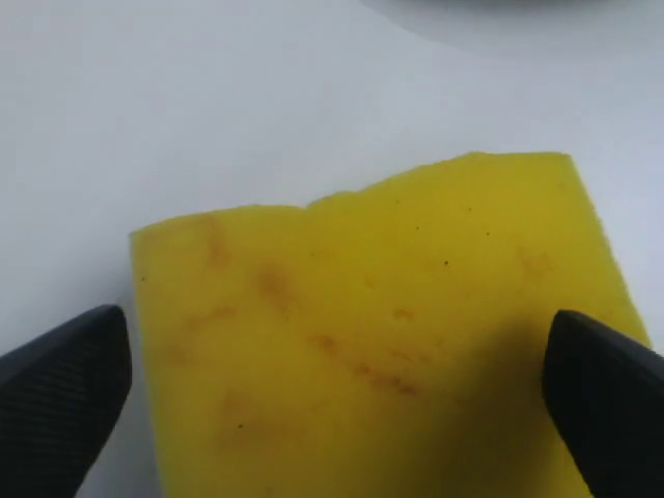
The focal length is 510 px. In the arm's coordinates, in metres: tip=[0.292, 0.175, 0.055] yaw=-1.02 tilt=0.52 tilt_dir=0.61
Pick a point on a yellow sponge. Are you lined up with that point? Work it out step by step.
Yellow sponge: pixel (364, 310)
Where the gripper would land: (337, 369)
Error right in the picture ≈ 0.007 m
Error up in the picture ≈ 0.015 m
Picture right, in the arm's axes = (cos(yaw), sin(yaw)) = (cos(-1.02), sin(-1.02)) = (0.523, -0.852)
Picture up, in the arm's axes = (-sin(yaw), cos(yaw)) = (0.852, 0.523)
Move = error right · picture right + error up · picture up = 0.007 · (0.523, -0.852) + 0.015 · (0.852, 0.523) = (0.016, 0.002) m
Target = tip + move = (0.292, 0.175) + (0.016, 0.002) = (0.308, 0.177) m
Length of the move = √(0.016² + 0.002²) = 0.016 m
Lined up (within 0.02 m)? 0.016 < 0.02, so yes
